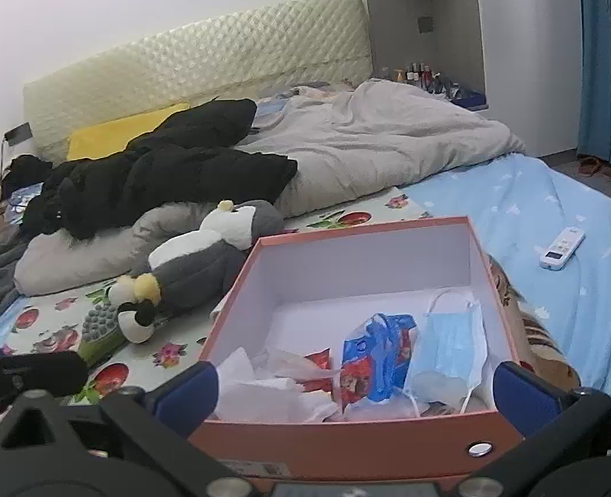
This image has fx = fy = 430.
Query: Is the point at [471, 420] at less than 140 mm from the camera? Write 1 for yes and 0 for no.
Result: 0
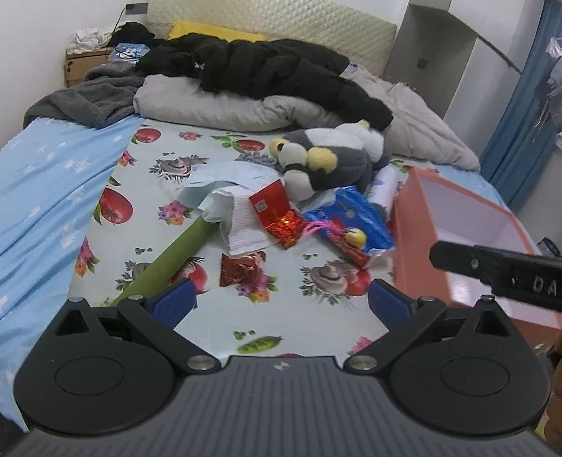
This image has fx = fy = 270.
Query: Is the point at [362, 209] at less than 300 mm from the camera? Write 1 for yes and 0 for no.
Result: 0
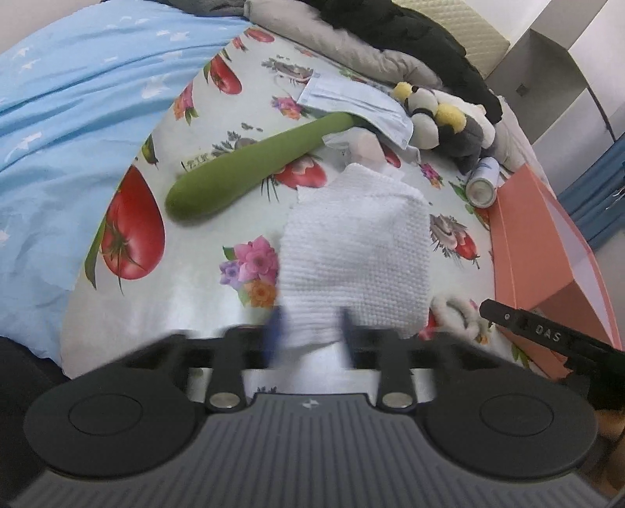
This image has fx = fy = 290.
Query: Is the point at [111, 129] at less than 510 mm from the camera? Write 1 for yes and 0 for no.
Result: 1
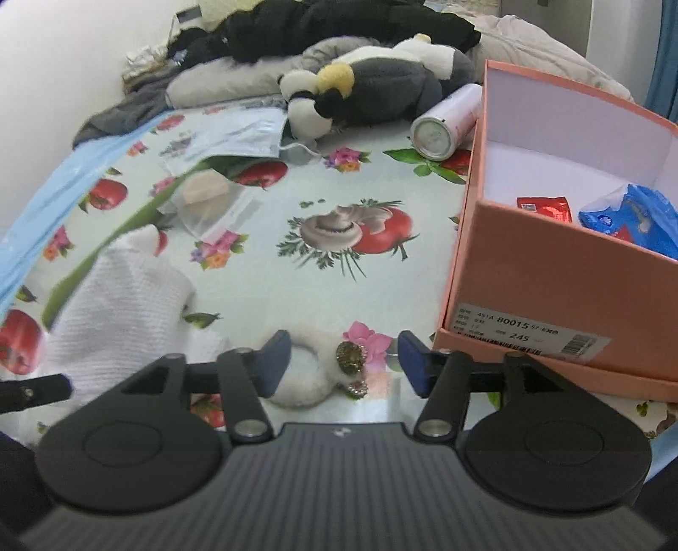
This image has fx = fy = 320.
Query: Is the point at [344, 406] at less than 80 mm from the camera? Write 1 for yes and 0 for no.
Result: 0
